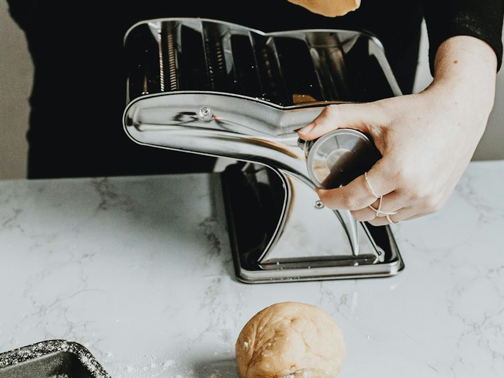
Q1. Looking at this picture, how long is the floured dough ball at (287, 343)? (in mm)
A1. Approximately 71 millimetres.

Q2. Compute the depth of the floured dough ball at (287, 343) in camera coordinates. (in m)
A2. I'd say 0.755 metres.

